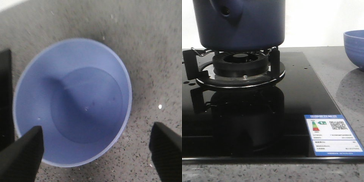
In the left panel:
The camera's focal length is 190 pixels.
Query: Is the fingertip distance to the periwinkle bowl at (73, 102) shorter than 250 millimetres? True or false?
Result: true
